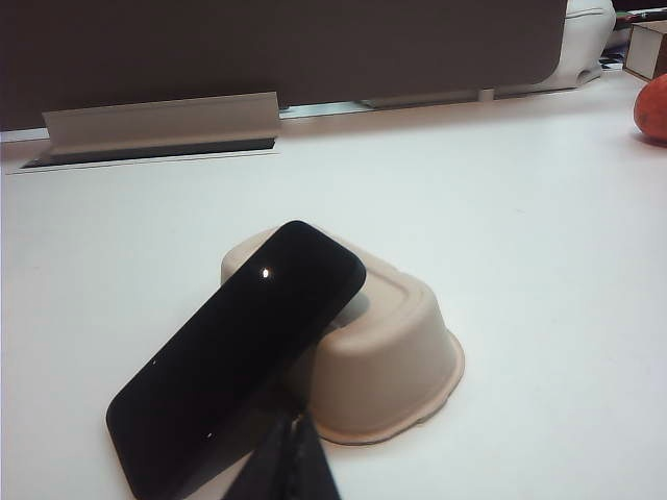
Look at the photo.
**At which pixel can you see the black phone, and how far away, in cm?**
(236, 359), 25.8 cm

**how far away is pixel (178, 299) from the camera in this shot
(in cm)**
38.0 cm

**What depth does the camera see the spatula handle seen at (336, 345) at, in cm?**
I don't see the spatula handle anywhere in the frame.

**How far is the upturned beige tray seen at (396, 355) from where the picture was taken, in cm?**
25.4 cm

